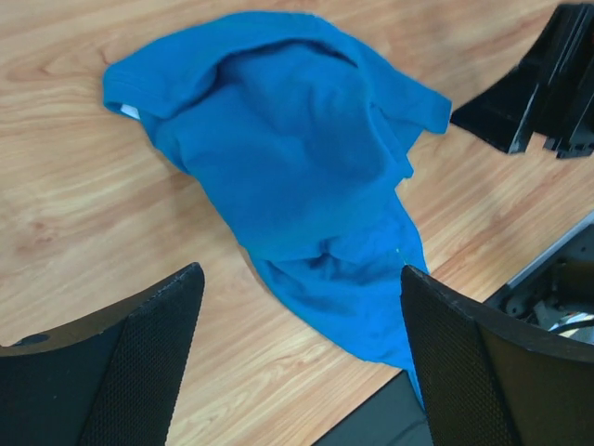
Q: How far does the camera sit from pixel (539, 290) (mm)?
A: 429 mm
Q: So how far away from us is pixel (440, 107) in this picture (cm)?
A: 36.8 cm
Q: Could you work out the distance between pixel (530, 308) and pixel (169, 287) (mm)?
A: 446 mm
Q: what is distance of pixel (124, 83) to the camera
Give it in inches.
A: 9.9 in
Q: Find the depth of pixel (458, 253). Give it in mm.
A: 394 mm
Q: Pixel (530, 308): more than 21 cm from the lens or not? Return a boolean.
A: true
